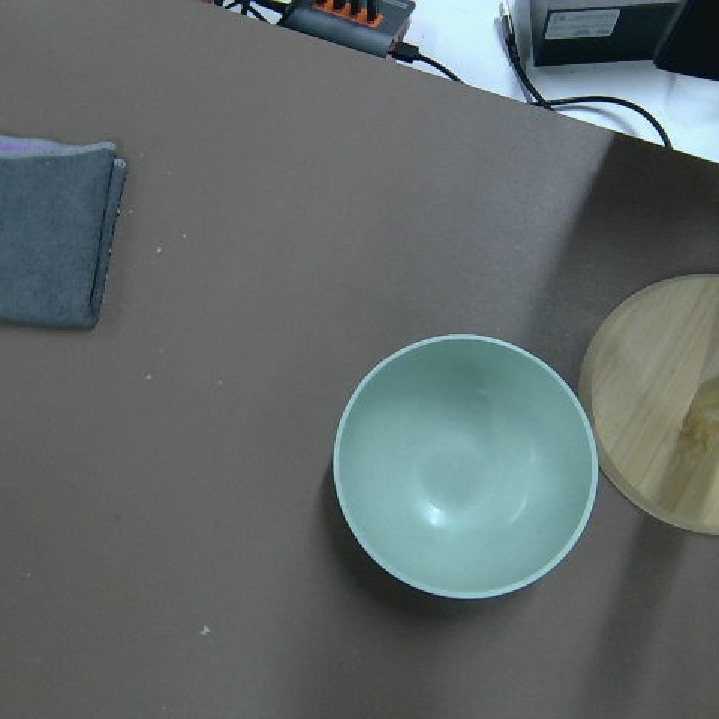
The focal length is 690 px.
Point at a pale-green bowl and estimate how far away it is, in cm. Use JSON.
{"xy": [466, 466], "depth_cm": 40.3}
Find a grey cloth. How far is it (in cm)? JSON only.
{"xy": [18, 231], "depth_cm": 45.6}
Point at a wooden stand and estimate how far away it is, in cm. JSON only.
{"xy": [665, 375], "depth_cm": 39.9}
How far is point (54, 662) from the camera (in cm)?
40.7
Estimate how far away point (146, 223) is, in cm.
46.0
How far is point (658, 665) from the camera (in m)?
0.38
